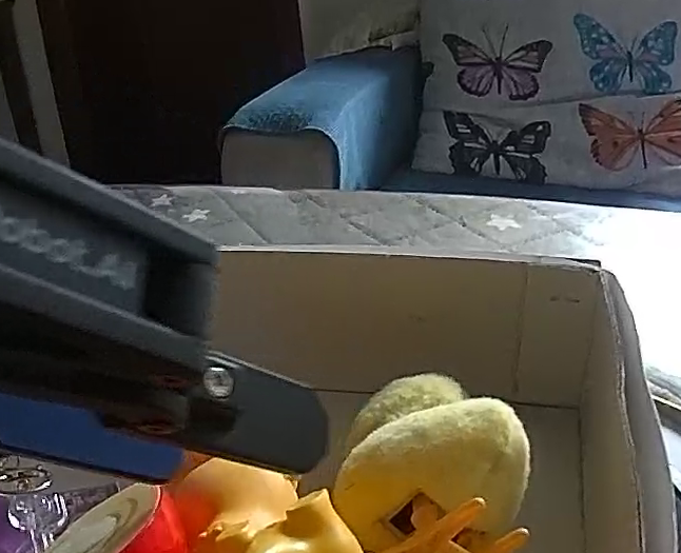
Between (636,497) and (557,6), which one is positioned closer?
(636,497)

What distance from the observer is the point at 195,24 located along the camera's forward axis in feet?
7.453

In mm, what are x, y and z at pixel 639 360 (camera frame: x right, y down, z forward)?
(96, 25, 239)

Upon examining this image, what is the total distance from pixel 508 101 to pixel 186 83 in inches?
47.52

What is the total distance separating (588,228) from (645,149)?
101.5 cm

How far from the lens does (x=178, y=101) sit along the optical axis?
2389 mm

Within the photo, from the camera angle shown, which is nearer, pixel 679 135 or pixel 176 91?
pixel 679 135

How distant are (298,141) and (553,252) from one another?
834mm

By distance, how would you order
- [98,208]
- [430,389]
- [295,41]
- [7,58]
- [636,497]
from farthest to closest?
[7,58], [295,41], [430,389], [636,497], [98,208]

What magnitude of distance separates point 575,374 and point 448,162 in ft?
3.996

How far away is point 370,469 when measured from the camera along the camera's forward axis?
0.228m

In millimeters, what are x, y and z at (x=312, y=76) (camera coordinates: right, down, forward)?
(-52, -379, 1448)

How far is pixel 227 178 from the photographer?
4.305 feet

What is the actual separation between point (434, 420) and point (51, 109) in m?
2.420

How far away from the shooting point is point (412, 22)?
1682 millimetres

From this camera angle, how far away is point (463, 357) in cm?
32.0

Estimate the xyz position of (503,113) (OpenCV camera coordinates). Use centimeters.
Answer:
(31.3, -32.3, 148.8)

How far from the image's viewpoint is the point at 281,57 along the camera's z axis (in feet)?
7.155

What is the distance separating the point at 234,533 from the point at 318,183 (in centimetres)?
109.4

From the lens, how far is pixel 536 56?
1.469 meters

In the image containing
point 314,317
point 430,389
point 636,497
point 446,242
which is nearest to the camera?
point 636,497

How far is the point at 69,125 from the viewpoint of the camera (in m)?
2.392
